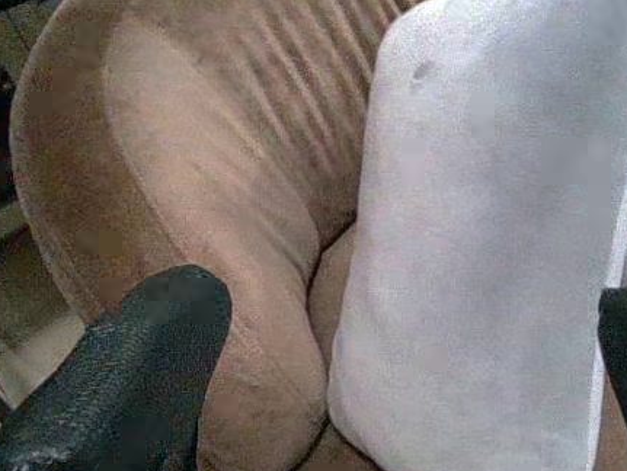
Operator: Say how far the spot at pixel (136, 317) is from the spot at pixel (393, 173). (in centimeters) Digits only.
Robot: 38.2
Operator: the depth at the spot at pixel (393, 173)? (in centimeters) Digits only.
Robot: 44.6
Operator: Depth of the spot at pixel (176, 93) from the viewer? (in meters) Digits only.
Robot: 0.536
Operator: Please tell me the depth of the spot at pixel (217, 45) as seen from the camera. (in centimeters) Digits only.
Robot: 58.9
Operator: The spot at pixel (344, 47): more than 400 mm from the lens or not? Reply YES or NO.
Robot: YES.
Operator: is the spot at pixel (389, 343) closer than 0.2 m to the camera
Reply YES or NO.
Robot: NO.
